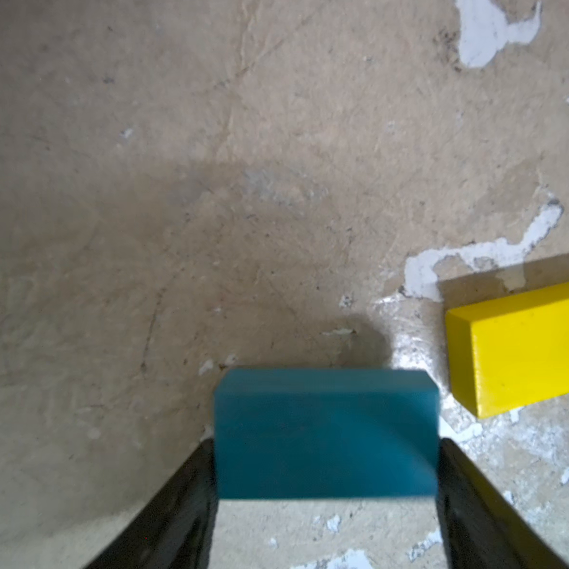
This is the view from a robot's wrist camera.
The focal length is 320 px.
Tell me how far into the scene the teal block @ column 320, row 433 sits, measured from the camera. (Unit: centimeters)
about 8.4 centimeters
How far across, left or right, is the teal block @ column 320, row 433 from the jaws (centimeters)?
left by 0.3 centimeters
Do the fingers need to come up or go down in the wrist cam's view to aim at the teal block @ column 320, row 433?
up
